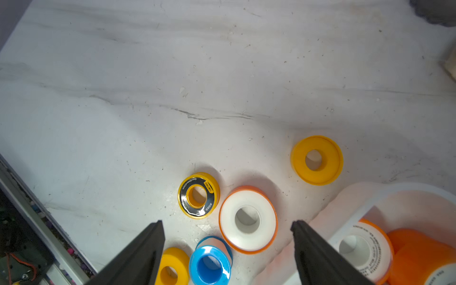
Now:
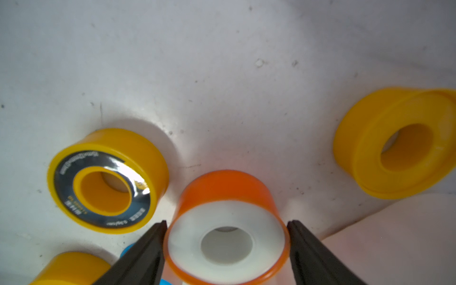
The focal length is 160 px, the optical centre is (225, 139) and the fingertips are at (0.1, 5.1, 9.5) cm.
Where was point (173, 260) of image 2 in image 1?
[222, 230]
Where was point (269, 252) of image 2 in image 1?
[269, 223]
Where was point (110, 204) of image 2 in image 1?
[198, 202]
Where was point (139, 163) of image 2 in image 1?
[210, 180]
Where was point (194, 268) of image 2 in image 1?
[232, 236]
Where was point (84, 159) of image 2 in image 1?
[191, 181]
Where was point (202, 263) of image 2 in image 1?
[237, 232]
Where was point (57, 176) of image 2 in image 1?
[181, 190]
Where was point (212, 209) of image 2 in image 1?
[238, 196]
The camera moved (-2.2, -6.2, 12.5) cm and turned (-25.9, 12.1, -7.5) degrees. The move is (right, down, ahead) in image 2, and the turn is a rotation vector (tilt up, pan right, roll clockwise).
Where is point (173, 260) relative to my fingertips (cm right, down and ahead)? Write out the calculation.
Same point in image 1: (222, 230)
Lens distortion: small
Without the rotation = (222, 230) rotated by (25.9, -12.1, 7.5) degrees = (183, 148)
Disparity in y = 148 - 260 = -112 px
Pixels from centre = 148 - 139 = 9 px
Depth = (focal length * move down - pixels from centre * move ahead) / disparity = (160 * (-6.2) - 9 * 12.5) / (-112) = (-992 - 112.5) / (-112) = -1104.5 / (-112) = 9.9 cm
Right of the camera ~ -3.2 cm
Down from the camera ~ 7.1 cm
From the fingertips = (right, down, depth) - fingertips = (-3.2, 7.1, 9.9) - (0.1, 5.1, 9.5) = (-3.3, 2.0, 0.4) cm
Between the fingers? no
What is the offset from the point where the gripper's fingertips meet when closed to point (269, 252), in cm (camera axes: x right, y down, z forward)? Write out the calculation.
Same point in image 1: (269, 223)
Lens distortion: small
Without the rotation = (269, 223) rotated by (25.9, -12.1, 7.5) degrees = (225, 145)
Disparity in y = 145 - 252 = -107 px
Pixels from centre = 145 - 139 = 6 px
Depth = (focal length * move down - pixels from centre * move ahead) / disparity = (160 * (-6.2) - 6 * 12.5) / (-107) = (-992 - 75) / (-107) = -1067 / (-107) = 10.0 cm
Right of the camera ~ 2.8 cm
Down from the camera ~ 6.6 cm
From the fingertips = (right, down, depth) - fingertips = (2.8, 6.6, 10.0) - (0.1, 5.1, 9.5) = (2.7, 1.5, 0.5) cm
Between the fingers? maybe
